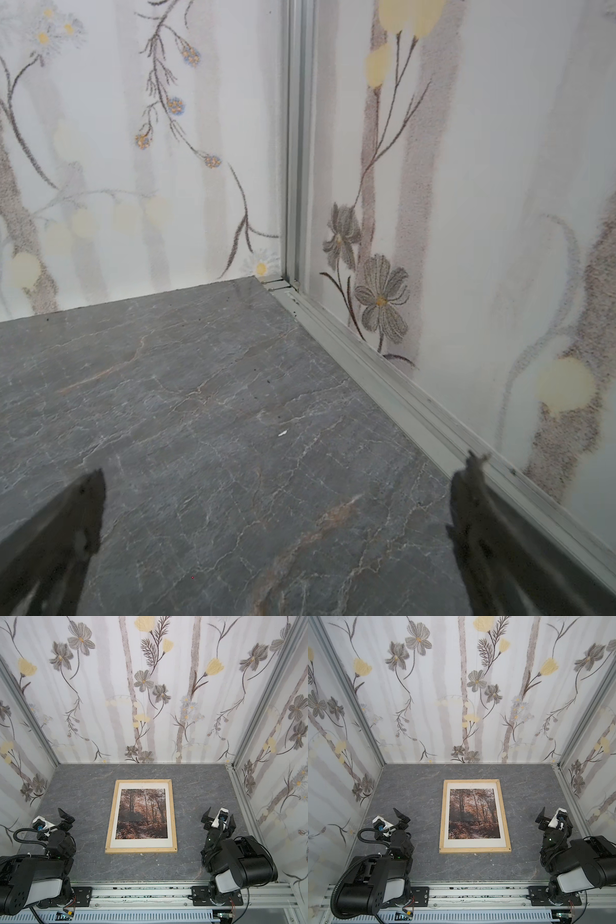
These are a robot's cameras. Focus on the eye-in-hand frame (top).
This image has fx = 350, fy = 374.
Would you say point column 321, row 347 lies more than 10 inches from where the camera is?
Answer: yes
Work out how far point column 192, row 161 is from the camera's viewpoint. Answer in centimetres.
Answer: approximately 49.4 centimetres
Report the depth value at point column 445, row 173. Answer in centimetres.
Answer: approximately 33.7 centimetres
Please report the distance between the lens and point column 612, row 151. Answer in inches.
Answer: approximately 9.2 inches
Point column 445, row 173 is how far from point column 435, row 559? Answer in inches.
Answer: approximately 11.3 inches
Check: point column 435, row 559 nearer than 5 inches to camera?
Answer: no
